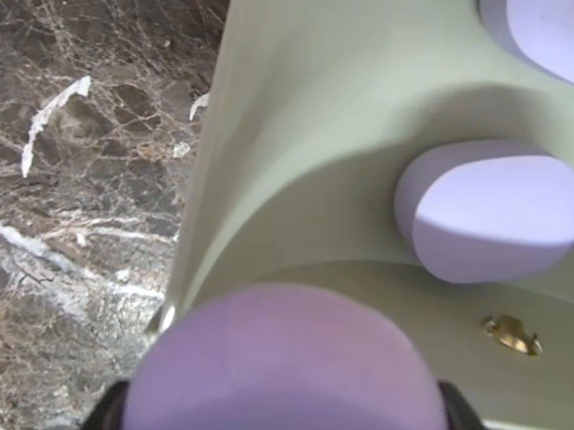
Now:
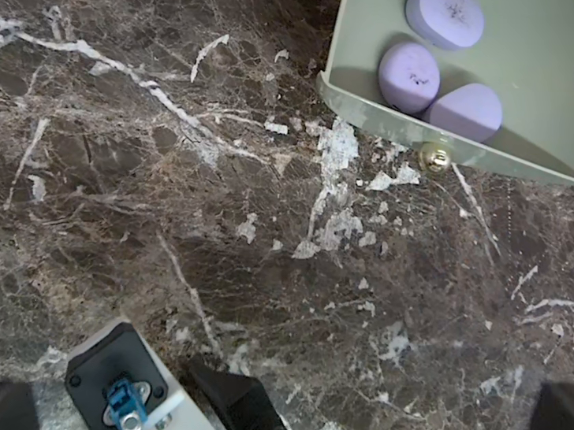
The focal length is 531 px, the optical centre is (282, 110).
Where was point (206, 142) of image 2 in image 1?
[65, 280]
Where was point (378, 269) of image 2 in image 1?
out of view
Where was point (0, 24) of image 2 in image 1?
out of view
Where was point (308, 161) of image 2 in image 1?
hidden
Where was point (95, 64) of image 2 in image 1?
out of view
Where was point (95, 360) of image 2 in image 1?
moved
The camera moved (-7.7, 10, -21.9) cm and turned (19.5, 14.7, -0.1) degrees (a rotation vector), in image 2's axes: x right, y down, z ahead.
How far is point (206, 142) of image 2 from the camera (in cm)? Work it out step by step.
Same point in image 1: (65, 280)
Lens distortion: small, but non-square pixels can throw off triangulation
Estimated depth ≈ 36.3 cm
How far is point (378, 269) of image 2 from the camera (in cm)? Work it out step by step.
Same point in image 1: out of view, so can't triangulate
Estimated depth ≈ 39.4 cm
